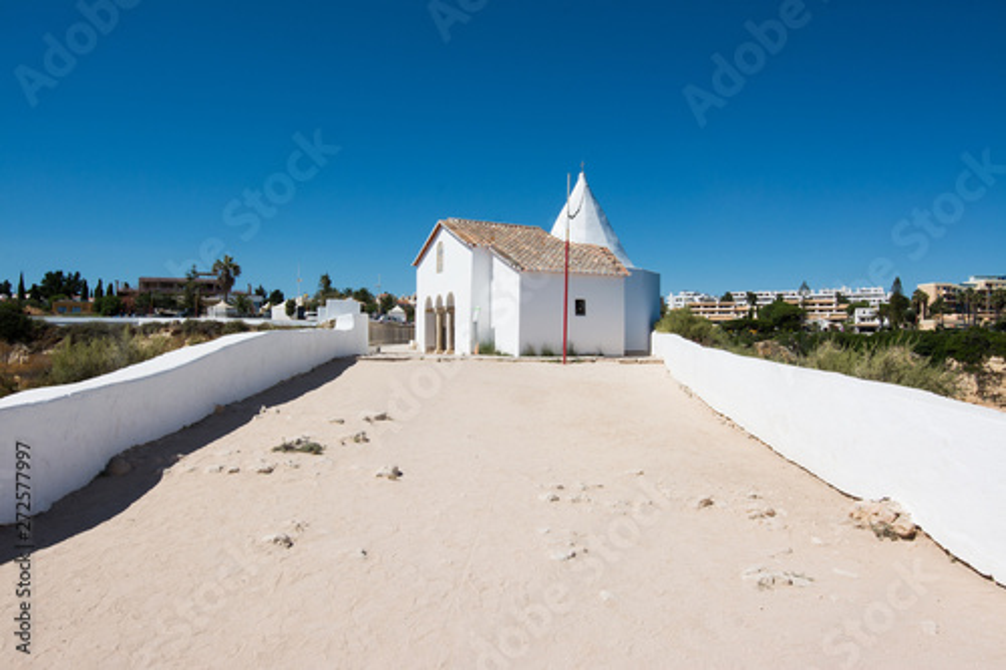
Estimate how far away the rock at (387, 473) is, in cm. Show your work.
Opposite edges: (375, 472), (403, 476)
True size ≈ 29.5 cm
Apparent size = √((403 − 375)² + (476 − 472)²) = 28 px
Focal length ≈ 580 px
Distance from the camera = focal length × true size / apparent size = 580 × 29.5 / 28 = 611.1 cm
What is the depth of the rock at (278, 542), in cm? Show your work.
Opposite edges: (264, 537), (293, 545)
True size ≈ 22.2 cm
Apparent size = √((293 − 264)² + (545 − 537)²) = 30 px
Distance from the camera = focal length × true size / apparent size = 580 × 22.2 / 30 = 429.2 cm
